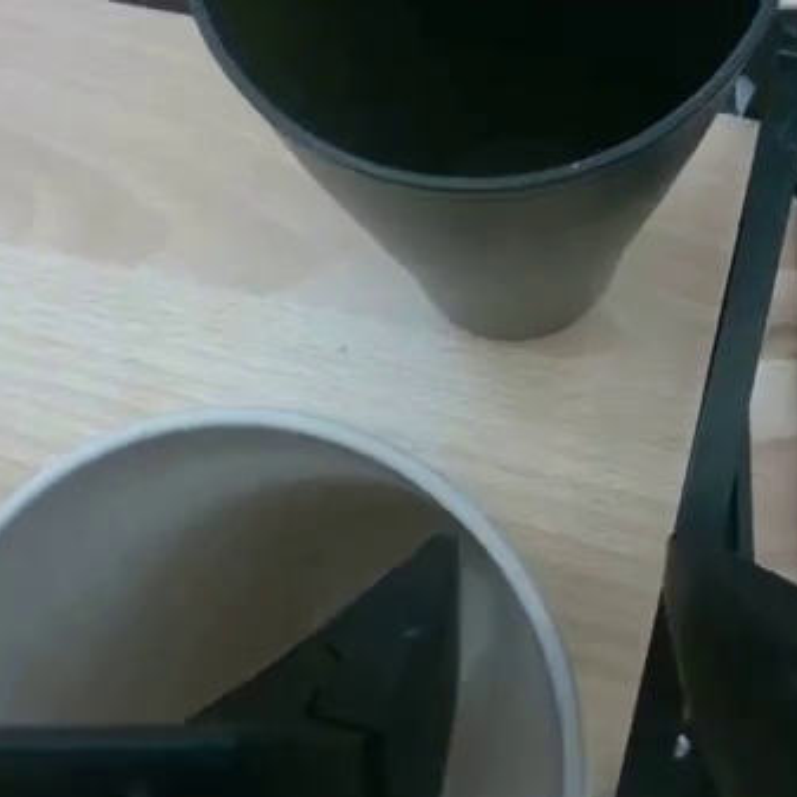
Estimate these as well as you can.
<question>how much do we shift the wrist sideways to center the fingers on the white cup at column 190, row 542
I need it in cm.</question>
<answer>6.3 cm to the left.</answer>
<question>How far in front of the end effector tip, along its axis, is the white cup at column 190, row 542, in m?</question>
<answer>About 0.024 m.</answer>
